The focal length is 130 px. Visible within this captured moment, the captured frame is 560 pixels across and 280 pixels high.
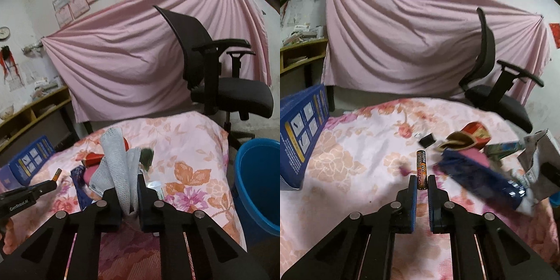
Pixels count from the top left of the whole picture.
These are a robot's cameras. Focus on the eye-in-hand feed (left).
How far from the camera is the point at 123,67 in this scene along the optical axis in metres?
0.903

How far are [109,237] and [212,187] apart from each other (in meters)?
0.141

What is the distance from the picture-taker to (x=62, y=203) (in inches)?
6.79

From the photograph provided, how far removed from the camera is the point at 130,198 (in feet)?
0.278

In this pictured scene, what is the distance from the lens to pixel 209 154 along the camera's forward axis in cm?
18.8

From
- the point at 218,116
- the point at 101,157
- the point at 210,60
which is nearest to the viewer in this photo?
the point at 101,157

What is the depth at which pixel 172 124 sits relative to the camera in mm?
280

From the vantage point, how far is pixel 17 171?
214 millimetres

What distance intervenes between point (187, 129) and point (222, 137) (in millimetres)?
132

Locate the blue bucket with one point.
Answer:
(269, 187)

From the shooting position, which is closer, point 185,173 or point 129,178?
point 129,178

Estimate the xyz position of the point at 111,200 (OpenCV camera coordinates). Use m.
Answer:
(-0.019, 0.042, 0.084)

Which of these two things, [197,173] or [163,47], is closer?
[197,173]

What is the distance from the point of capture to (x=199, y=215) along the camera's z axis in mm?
65

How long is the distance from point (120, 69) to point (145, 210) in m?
1.035

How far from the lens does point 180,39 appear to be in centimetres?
42.2

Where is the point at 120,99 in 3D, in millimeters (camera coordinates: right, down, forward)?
(-158, -336, 1045)

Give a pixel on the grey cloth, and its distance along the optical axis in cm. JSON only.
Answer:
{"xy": [120, 163], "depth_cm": 10.0}

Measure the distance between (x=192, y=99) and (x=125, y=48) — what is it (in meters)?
0.641
